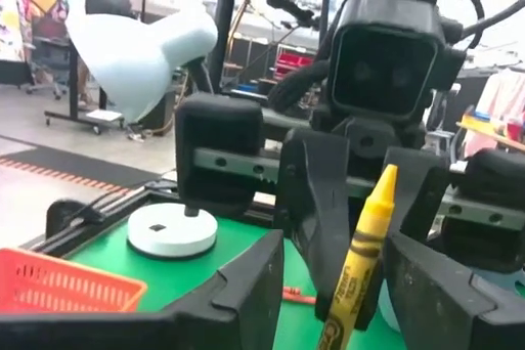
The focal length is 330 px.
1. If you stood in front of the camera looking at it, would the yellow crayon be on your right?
no
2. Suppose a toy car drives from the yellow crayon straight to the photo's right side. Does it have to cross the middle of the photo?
no
